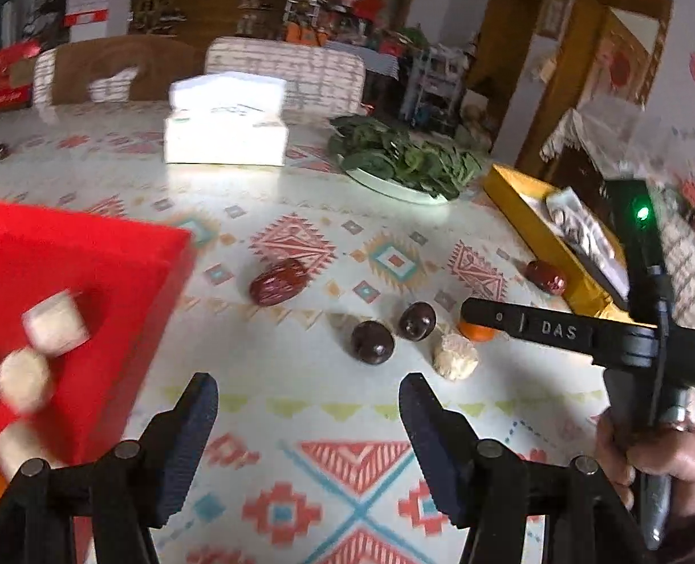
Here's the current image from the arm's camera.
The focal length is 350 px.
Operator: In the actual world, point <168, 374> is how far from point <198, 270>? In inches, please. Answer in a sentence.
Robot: I'd say 3.6 inches.
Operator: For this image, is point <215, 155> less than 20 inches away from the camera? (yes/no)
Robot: yes
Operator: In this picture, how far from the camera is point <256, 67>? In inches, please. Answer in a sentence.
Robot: The camera is 28.5 inches from point <256, 67>.
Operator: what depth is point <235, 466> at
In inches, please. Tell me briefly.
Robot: Looks like 5.8 inches.
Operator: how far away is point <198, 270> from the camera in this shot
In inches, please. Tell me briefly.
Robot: Maybe 9.5 inches.
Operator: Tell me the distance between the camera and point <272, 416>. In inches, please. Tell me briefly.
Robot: Approximately 6.9 inches.
